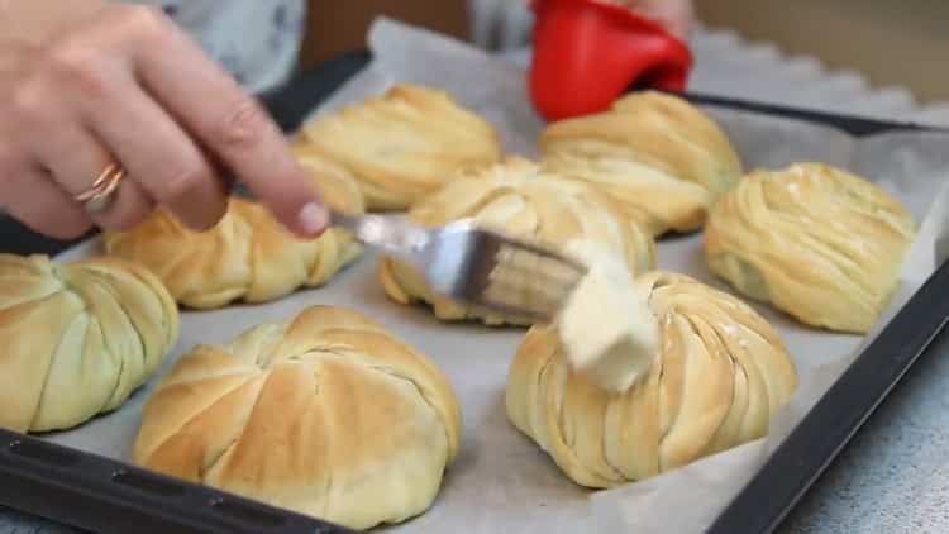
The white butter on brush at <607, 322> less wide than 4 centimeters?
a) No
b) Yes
b

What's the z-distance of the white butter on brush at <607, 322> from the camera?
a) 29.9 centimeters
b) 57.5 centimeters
b

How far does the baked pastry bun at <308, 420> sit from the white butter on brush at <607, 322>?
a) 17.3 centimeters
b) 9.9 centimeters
b

